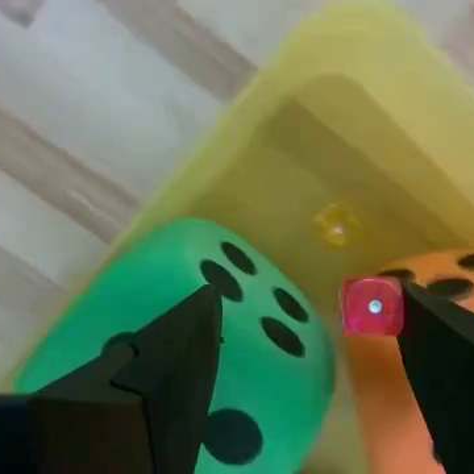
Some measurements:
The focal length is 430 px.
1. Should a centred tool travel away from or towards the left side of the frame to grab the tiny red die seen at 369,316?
away from
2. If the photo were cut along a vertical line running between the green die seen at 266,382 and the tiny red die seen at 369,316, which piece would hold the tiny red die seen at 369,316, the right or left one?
right
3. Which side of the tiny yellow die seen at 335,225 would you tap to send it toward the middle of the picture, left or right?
right
